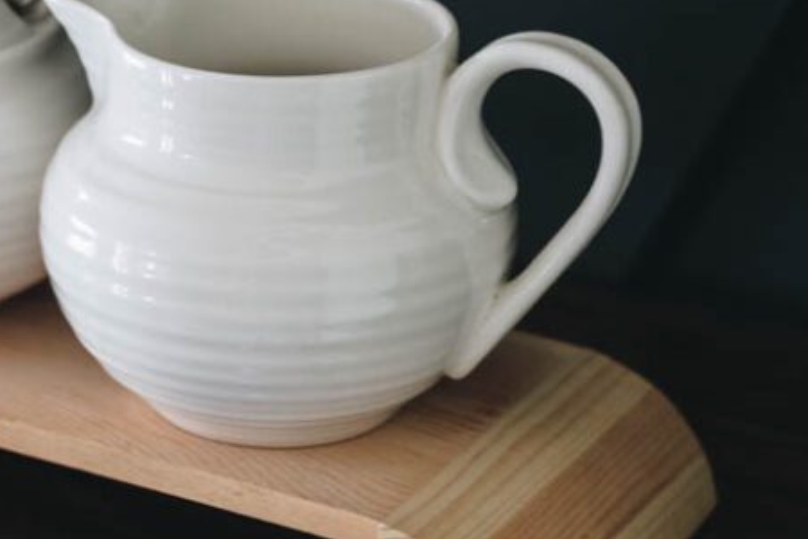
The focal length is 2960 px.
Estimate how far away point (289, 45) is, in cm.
66.2
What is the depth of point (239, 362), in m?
0.616
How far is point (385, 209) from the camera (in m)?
0.612
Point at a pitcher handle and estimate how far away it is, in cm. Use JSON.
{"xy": [500, 180], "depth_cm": 62.9}
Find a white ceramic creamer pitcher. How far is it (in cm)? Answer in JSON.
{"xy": [295, 196], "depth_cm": 60.8}
